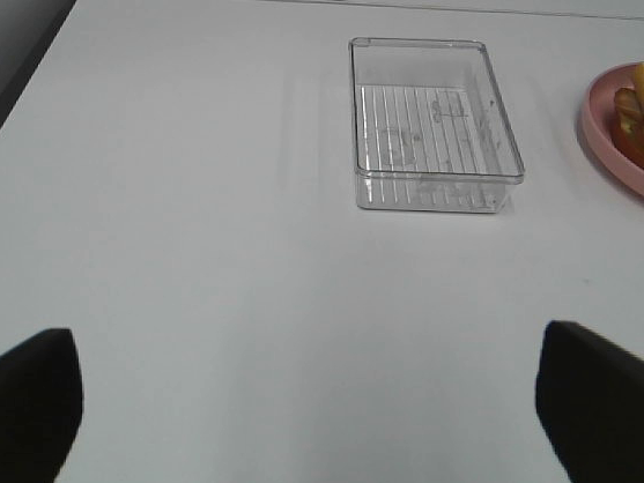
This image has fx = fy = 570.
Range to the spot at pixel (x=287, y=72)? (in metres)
In this image, the depth of the spot at pixel (x=287, y=72) is roughly 0.590 metres.
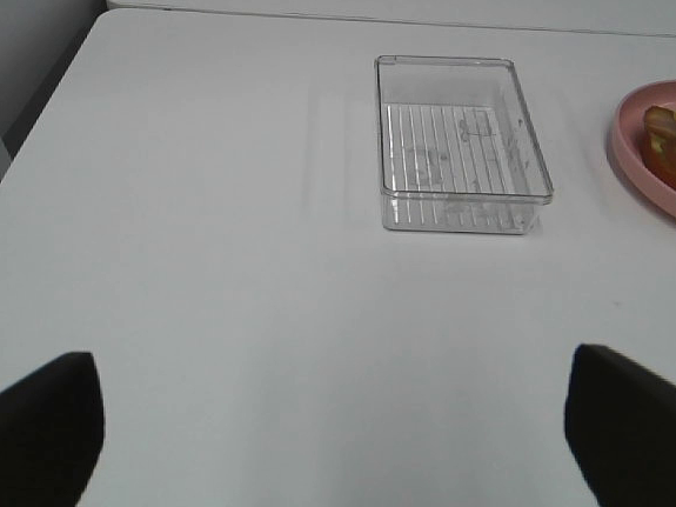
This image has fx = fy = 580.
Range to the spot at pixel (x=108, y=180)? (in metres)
In this image, the depth of the spot at pixel (x=108, y=180) is roughly 0.499 metres.
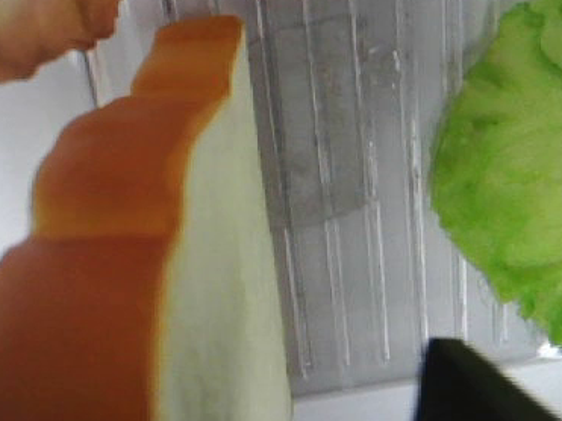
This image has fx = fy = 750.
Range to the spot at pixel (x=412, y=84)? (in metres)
In this image, the depth of the spot at pixel (x=412, y=84) is roughly 0.191 metres.
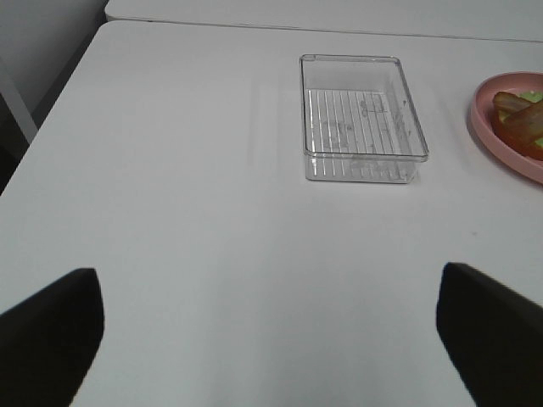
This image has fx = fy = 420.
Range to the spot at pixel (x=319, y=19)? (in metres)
In this image, the depth of the spot at pixel (x=319, y=19) is roughly 0.718 metres.
